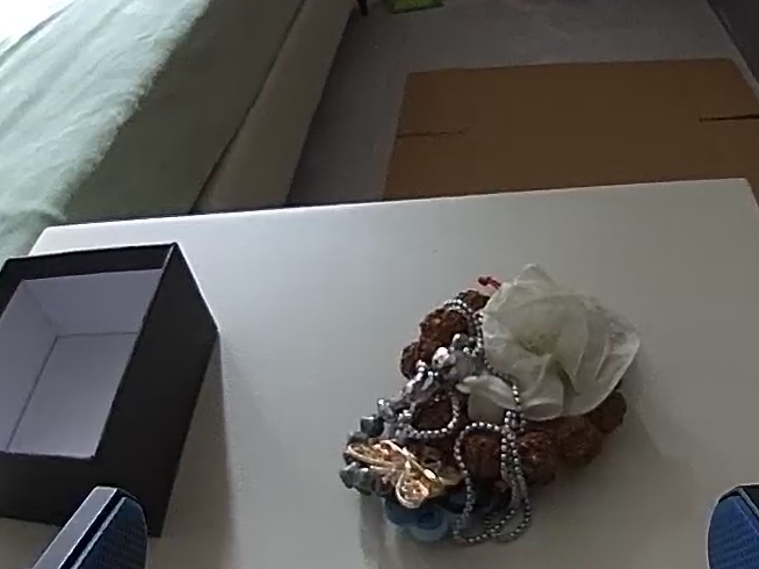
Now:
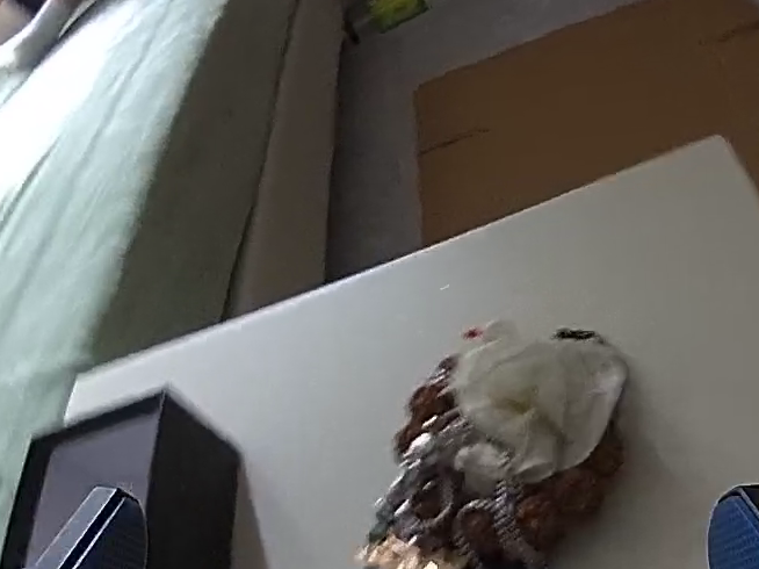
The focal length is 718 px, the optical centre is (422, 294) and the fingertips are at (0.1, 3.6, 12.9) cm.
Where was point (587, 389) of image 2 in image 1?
[604, 349]
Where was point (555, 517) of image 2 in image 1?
[553, 457]
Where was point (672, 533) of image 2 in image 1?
[654, 502]
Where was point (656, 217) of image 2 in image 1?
[671, 230]
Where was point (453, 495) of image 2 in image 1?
[458, 413]
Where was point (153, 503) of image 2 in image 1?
[141, 356]
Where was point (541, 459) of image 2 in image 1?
[551, 399]
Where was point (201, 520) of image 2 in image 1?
[173, 386]
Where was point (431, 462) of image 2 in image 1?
[444, 377]
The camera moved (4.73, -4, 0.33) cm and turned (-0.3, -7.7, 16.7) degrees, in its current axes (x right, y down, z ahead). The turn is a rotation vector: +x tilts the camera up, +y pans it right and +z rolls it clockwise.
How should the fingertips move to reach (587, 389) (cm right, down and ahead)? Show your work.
Same point in image 1: (604, 349)
Lens distortion: small
Without the rotation = (604, 349) rotated by (0.3, 7.7, -16.7) degrees = (718, 276)
Parallax in x = 718 - 587 = 131 px
Pixels from centre = 718 - 422 = 296 px
Depth = (focal length · move right - pixels from centre · move ahead) / parallax = (718 · 4.73 - 296 · 0.33) / 131 = (3396.14 - 97.68) / 131 = 3298.46 / 131 = 25.2 cm
Right of the camera = (x - centre x) · depth / focal length = (587 - 422) · 25.2 / 718 = 5.8 cm
Down from the camera = (y - centre y) · depth / focal length = (389 - 294) · 25.2 / 718 = 3.3 cm
Offset = (right, down, depth) - fingertips = (5.8, 3.3, 25.2) - (0.1, 3.6, 12.9) = (5.7, -0.3, 12.3) cm
Would closing now pinch that exact spot? no
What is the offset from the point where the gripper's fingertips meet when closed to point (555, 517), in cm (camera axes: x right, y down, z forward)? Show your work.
Same point in image 1: (553, 457)
Lens distortion: small
Without the rotation = (553, 457) rotated by (0.3, 7.7, -16.7) degrees = (697, 399)
Parallax in x = 697 - 555 = 142 px
Pixels from centre = 697 - 422 = 275 px
Depth = (focal length · move right - pixels from centre · move ahead) / parallax = (718 · 4.73 - 275 · 0.33) / 142 = (3396.14 - 90.75) / 142 = 3305.39 / 142 = 23.3 cm
Right of the camera ≈ 4.5 cm
Down from the camera ≈ 7.6 cm
Offset = (right, down, depth) - fingertips = (4.5, 7.6, 23.3) - (0.1, 3.6, 12.9) = (4.4, 4.0, 10.4) cm
Would closing now pinch that exact spot? no
